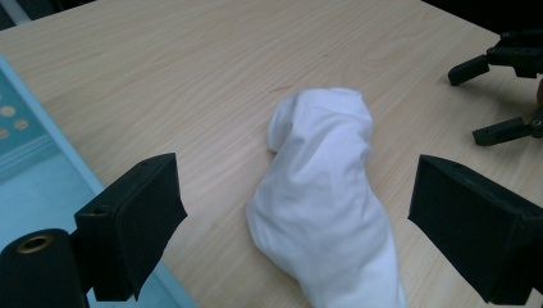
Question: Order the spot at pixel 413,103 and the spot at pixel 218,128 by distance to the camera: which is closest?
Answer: The spot at pixel 218,128.

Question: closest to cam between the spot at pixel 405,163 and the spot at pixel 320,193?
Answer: The spot at pixel 320,193.

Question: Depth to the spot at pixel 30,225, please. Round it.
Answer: Around 8 inches.

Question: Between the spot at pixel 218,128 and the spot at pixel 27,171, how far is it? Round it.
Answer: Around 7 inches.

